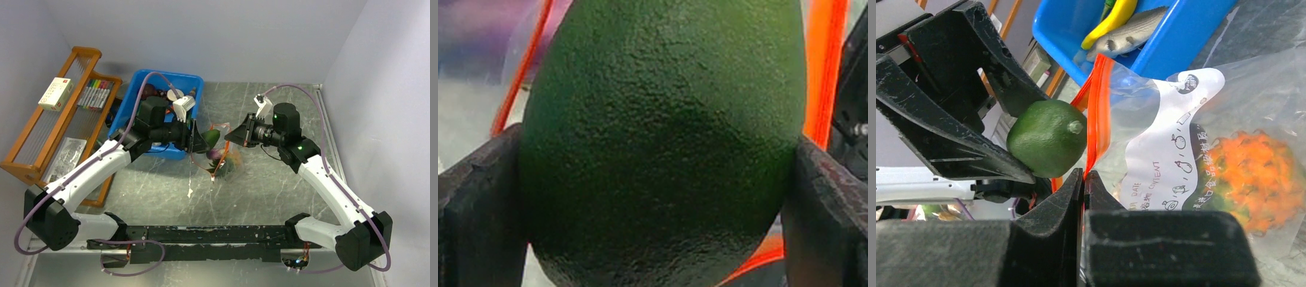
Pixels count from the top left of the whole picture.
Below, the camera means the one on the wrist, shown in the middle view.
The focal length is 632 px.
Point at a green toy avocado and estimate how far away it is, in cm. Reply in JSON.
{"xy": [667, 102], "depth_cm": 11.2}
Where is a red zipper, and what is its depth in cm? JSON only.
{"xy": [827, 0], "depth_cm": 17.3}
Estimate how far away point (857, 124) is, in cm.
51.7
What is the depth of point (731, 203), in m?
0.118
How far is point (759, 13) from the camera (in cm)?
11.7
